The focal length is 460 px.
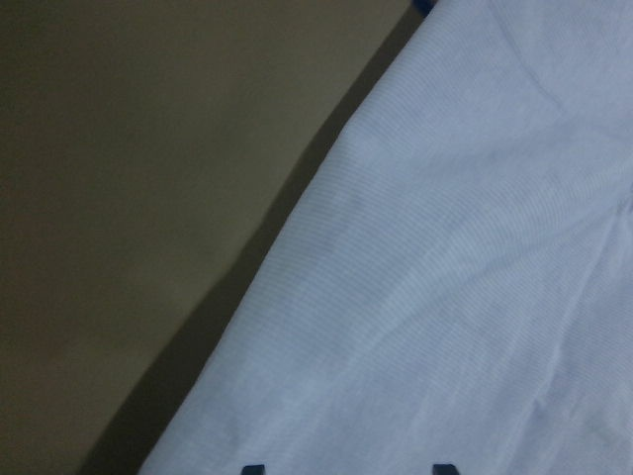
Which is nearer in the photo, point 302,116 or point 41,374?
point 41,374

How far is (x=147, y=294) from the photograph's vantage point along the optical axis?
0.586 feet

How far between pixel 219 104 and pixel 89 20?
54 millimetres

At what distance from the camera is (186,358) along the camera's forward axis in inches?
7.29

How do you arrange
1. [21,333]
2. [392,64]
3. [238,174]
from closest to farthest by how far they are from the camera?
[21,333], [238,174], [392,64]

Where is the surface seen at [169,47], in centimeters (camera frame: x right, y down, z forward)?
(-5.8, -7.5, 18.0)

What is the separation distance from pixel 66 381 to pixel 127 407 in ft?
0.079

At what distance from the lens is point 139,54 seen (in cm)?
17.6

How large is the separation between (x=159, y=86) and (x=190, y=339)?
0.331 ft

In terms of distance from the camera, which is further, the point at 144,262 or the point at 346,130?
the point at 346,130

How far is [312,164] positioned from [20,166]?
111 millimetres

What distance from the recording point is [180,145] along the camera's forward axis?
183 mm

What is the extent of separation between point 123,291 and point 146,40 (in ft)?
0.318

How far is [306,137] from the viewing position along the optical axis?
0.203 metres

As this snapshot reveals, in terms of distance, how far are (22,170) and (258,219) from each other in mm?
87

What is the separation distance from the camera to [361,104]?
210mm

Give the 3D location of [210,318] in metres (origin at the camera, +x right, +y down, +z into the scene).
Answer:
(-0.044, 0.032, 0.188)

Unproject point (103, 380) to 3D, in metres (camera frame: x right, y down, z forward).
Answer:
(-0.080, 0.053, 0.173)

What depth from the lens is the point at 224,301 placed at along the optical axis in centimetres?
19.0

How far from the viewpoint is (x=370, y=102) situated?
8.26 inches

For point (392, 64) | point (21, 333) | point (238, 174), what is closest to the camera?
point (21, 333)

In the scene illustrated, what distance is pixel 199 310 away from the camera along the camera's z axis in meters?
0.186

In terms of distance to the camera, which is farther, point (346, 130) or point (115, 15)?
point (346, 130)
